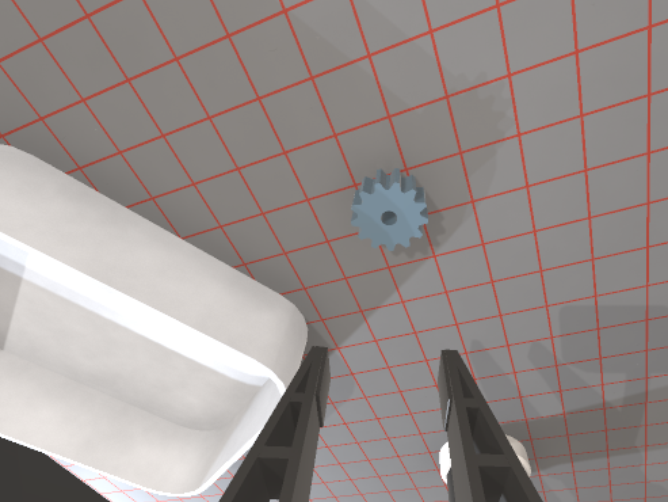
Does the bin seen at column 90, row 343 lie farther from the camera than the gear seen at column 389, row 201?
yep
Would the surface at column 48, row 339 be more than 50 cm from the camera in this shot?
nope
